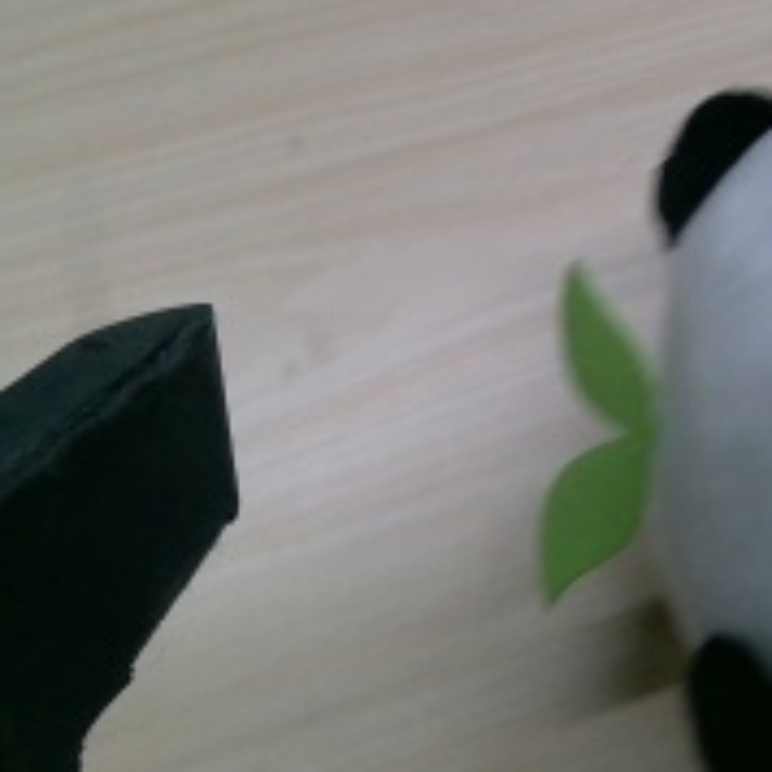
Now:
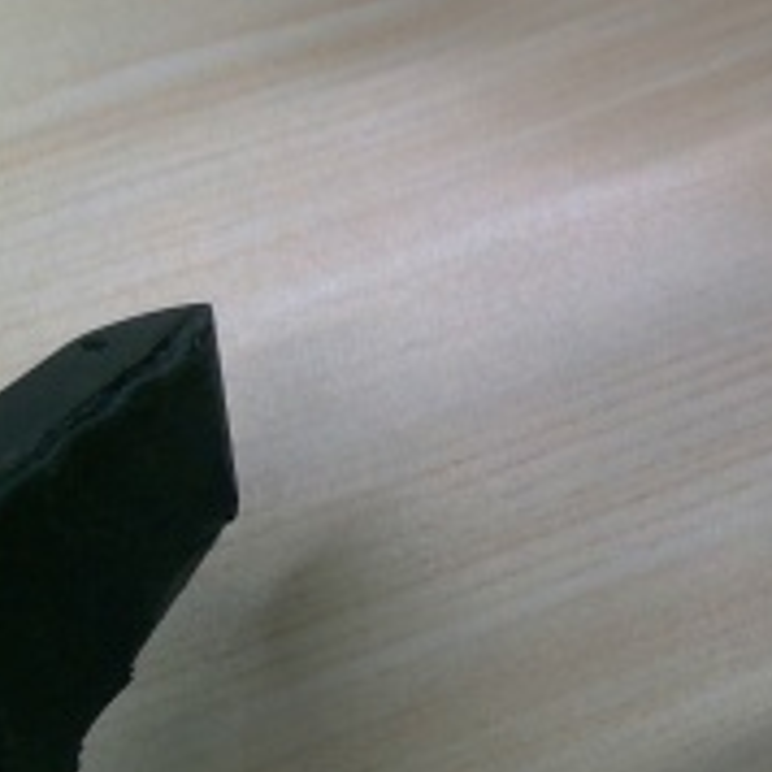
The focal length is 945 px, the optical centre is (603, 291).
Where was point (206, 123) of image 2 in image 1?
[557, 337]
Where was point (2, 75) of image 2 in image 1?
[438, 307]
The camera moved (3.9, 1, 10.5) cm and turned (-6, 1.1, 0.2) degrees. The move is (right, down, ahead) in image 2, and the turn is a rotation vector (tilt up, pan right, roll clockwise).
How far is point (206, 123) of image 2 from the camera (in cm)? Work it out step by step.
In image 1: (557, 337)
Lens distortion: small
Corrected for the turn = (557, 337) rotated by (6, -1.1, -0.2) degrees = (539, 238)
Disparity in x = 539 - 206 = 333 px
Pixels from centre = 539 - 603 = -64 px
Depth = (focal length * move right - pixels from centre * move ahead) / disparity = (945 * 3.9 - (-64) * 10.5) / 333 = (3685.5 - (-672)) / 333 = 4357.5 / 333 = 13.1 cm
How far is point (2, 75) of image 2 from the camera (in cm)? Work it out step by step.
In image 1: (438, 307)
Lens distortion: small
Corrected for the turn = (438, 307) rotated by (6, -1.1, -0.2) degrees = (418, 208)
Disparity in x = 418 - 2 = 416 px
Pixels from centre = 418 - 603 = -185 px
Depth = (focal length * move right - pixels from centre * move ahead) / disparity = (945 * 3.9 - (-185) * 10.5) / 416 = (3685.5 - (-1942.5)) / 416 = 5628 / 416 = 13.5 cm
